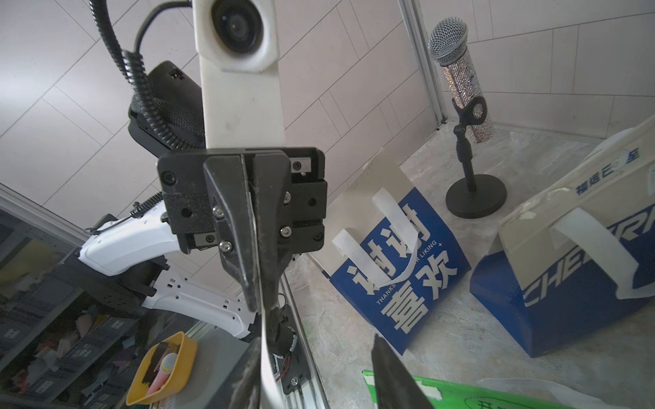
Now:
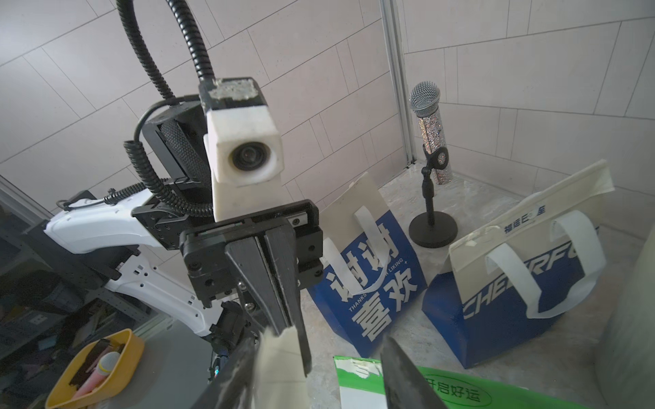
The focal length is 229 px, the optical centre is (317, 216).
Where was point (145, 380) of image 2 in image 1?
[202, 376]
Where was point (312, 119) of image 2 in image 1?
[322, 98]
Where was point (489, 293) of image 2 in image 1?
[559, 272]
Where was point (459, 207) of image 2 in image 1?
[507, 165]
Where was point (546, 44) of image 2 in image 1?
out of view
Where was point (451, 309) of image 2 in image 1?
[508, 291]
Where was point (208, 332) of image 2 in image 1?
[247, 333]
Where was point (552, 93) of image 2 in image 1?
out of view
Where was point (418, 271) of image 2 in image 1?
[457, 253]
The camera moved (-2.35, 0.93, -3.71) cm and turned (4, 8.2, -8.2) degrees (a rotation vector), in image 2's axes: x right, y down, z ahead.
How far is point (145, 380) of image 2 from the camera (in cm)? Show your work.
In image 1: (202, 376)
Lens distortion: small, but non-square pixels can throw off triangulation
Depth ≈ 62.8 cm
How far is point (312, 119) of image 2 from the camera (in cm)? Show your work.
In image 1: (322, 98)
Lens distortion: small, but non-square pixels can throw off triangulation
Depth ≈ 71.8 cm
